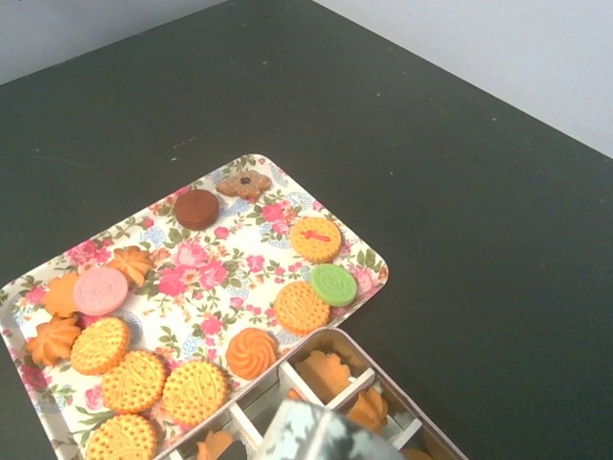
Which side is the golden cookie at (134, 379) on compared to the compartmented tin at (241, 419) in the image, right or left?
left
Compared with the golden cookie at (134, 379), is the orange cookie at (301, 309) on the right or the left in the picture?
right
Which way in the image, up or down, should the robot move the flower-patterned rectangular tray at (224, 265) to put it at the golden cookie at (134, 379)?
down
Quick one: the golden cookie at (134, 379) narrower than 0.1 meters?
yes
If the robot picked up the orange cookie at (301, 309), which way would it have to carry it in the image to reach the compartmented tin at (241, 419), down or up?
down
